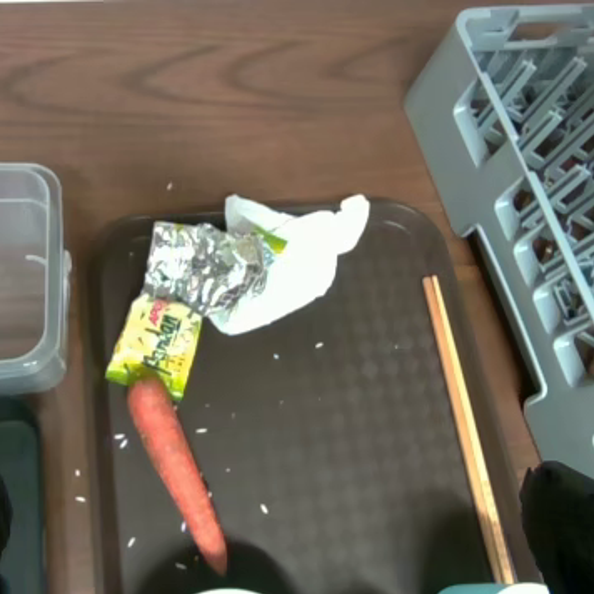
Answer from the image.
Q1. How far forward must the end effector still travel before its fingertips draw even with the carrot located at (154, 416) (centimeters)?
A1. I'd say 21.6 cm.

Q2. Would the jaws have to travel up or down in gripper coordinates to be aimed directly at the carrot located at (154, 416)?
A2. For pointing at the carrot located at (154, 416), the required vertical shift in gripper coordinates is down.

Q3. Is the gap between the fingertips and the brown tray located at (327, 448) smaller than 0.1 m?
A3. No.

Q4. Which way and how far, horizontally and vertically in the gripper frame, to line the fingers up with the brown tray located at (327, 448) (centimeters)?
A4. It's 4.4 cm to the right and 19.9 cm down in the gripper's frame.

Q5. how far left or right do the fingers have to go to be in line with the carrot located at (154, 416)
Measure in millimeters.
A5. Roughly 74 mm to the left.

